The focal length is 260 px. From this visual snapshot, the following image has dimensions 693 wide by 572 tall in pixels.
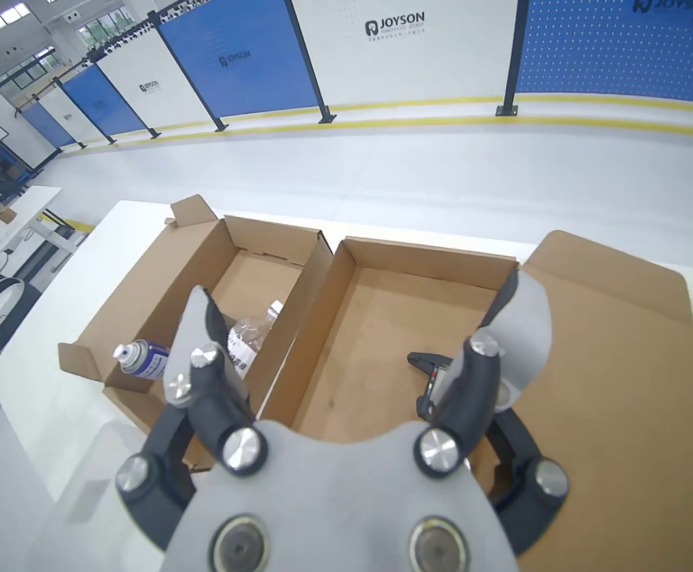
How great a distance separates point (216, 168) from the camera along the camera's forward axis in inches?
100.76

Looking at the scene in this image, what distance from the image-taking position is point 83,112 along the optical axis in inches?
155.10

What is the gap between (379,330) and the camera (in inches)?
13.60

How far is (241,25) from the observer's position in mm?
1987

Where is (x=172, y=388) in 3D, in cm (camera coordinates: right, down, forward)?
(-5.5, 3.6, 8.0)

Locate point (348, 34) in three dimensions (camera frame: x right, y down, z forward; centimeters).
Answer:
(1.9, -174.8, 179.4)

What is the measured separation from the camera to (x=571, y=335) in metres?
0.24

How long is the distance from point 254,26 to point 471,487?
2906 mm

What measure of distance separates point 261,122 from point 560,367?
3.25 meters

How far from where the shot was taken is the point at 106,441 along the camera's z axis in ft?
0.90

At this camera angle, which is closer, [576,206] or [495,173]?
[576,206]

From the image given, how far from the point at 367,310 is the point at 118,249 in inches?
27.21

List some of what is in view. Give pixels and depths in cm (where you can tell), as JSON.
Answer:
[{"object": "clear bottle", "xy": [243, 342]}, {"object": "blue spray can", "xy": [137, 357], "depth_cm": 30.9}]

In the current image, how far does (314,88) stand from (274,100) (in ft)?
1.73

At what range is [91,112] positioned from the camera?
12.730 feet

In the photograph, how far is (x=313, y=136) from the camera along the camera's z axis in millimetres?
2328

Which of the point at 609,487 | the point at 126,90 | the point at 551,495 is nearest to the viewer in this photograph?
the point at 551,495

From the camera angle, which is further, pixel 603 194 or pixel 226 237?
pixel 603 194
